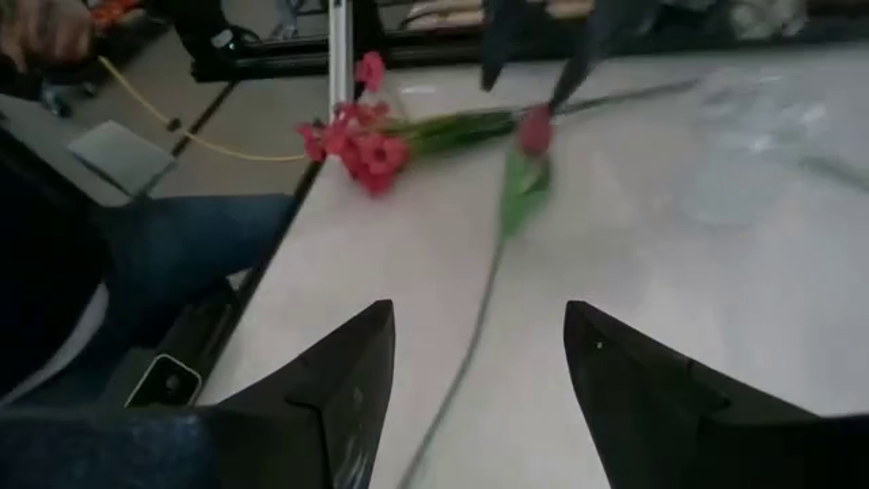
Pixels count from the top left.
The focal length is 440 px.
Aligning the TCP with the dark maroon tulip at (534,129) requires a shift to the right.
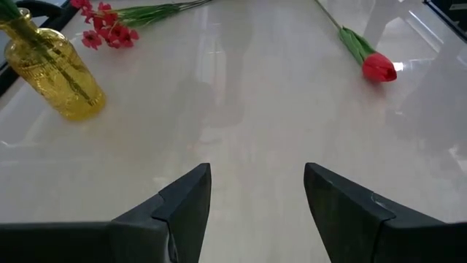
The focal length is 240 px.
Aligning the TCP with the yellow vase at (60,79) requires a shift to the left.
